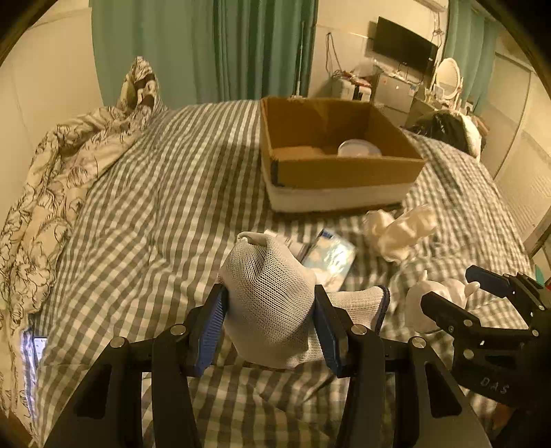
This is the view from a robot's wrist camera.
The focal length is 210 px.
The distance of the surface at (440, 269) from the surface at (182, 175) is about 421 millimeters.
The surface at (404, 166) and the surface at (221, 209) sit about 262 millimeters from each other.
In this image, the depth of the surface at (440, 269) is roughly 210 millimeters.
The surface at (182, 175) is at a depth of 330 millimeters.
